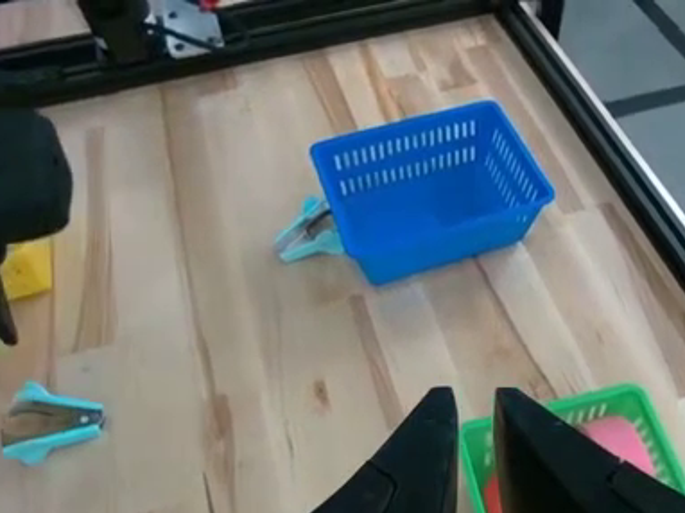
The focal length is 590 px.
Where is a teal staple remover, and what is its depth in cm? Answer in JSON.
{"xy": [52, 422], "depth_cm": 37.9}
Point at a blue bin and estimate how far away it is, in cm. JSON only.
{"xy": [436, 185], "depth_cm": 49.4}
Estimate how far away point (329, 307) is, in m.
0.434
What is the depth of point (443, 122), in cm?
46.8
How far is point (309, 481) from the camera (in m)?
0.368
